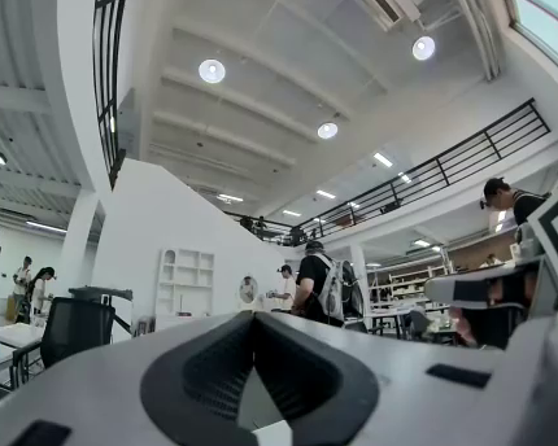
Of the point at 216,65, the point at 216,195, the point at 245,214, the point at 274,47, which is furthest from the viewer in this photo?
the point at 245,214

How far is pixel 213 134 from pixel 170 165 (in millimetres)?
2945

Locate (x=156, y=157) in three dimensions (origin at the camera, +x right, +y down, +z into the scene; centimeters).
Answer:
(-529.0, -286.9, 726.7)

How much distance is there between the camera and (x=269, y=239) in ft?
26.588

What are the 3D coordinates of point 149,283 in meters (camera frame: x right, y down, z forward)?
(-2.321, 1.137, 3.049)

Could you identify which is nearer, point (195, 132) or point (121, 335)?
point (121, 335)

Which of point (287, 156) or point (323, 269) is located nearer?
point (323, 269)

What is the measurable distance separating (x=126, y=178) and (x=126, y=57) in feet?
8.014

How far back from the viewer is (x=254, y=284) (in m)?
4.412

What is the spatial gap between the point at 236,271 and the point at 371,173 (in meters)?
7.360

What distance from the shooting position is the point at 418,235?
19.416 feet

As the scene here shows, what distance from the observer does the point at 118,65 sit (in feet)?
6.777

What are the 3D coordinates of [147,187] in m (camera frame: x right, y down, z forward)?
(-2.807, -0.760, 3.599)

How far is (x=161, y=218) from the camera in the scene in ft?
11.732

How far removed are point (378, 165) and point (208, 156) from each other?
722.7cm

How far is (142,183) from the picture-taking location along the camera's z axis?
3560mm

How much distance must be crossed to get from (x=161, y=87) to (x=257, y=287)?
648.3cm

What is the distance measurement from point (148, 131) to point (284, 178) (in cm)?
627.5

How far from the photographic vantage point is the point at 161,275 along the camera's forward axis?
3.169 meters

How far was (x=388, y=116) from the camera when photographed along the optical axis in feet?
17.936

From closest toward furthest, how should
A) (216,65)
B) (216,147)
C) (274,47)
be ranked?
(216,65)
(274,47)
(216,147)

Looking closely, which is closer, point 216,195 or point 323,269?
point 323,269

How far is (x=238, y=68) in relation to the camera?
4.533m
